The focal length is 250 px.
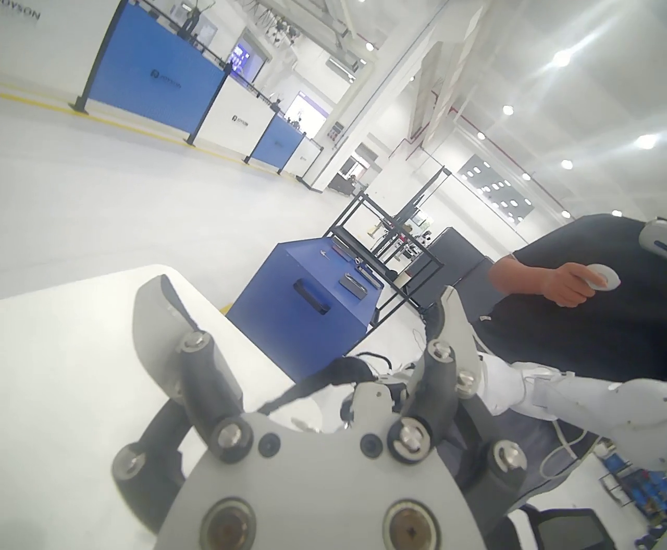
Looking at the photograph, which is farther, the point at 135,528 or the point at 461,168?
the point at 461,168

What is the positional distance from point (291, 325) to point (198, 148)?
12.924 feet

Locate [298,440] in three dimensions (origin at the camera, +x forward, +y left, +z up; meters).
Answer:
(0.060, 0.006, -0.041)

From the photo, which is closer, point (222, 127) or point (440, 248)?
point (222, 127)

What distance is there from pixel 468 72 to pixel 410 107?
1553mm

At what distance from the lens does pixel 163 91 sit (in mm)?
2668

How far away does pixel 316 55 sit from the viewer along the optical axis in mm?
5700

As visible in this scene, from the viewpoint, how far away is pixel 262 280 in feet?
2.80

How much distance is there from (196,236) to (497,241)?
21.924 ft

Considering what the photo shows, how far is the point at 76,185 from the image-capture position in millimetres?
1516

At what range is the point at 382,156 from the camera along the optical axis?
23.243 ft

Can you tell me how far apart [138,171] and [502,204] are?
760.7 cm

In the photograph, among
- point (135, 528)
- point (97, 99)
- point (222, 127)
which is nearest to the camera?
point (135, 528)

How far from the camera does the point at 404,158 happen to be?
6812 millimetres

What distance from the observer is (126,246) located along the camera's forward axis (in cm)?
146.0

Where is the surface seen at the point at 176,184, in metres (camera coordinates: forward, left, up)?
(2.441, 1.469, 0.911)

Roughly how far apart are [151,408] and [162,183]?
2.47m

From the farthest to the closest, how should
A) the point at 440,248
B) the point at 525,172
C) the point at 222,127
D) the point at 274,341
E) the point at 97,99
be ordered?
the point at 525,172 → the point at 440,248 → the point at 222,127 → the point at 97,99 → the point at 274,341

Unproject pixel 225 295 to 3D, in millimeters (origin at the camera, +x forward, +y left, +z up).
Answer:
(1720, 677, -138)

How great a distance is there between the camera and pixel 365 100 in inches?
215.37

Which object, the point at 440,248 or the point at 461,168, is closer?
the point at 440,248

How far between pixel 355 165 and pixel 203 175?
16.823 feet

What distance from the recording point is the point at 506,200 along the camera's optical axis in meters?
6.28
